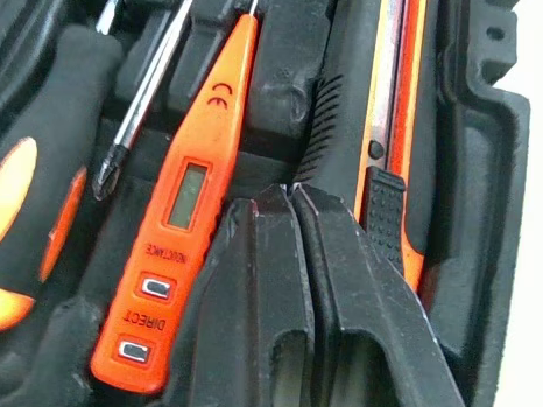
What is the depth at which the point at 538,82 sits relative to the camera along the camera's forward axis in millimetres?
147

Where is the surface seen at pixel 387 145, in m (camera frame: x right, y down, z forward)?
(0.029, -0.015, 0.116)

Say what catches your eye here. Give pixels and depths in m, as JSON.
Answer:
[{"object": "orange tester screwdriver", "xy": [178, 210], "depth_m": 0.109}, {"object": "black-and-orange screwdriver", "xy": [14, 223], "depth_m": 0.103}, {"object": "thin screwdriver", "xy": [154, 70], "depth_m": 0.122}, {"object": "utility knife", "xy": [387, 117], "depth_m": 0.118}]

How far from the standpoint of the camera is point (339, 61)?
119 millimetres

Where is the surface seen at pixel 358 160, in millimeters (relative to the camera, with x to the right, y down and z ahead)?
(20, -10, 109)

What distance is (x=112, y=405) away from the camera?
0.099 m

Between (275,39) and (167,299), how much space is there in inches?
2.95

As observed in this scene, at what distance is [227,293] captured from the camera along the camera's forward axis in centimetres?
6.5

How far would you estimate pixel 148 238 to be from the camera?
10.7 cm

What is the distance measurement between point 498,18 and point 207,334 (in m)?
0.120

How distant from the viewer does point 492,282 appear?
0.332 ft

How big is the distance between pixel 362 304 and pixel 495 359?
5.0 cm

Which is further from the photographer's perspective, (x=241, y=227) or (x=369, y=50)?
(x=369, y=50)

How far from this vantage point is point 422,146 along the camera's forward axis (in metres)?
0.117

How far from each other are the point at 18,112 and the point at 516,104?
5.03 inches

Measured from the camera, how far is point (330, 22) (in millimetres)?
131

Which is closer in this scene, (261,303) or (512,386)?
(261,303)

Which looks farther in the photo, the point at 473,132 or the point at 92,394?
the point at 473,132
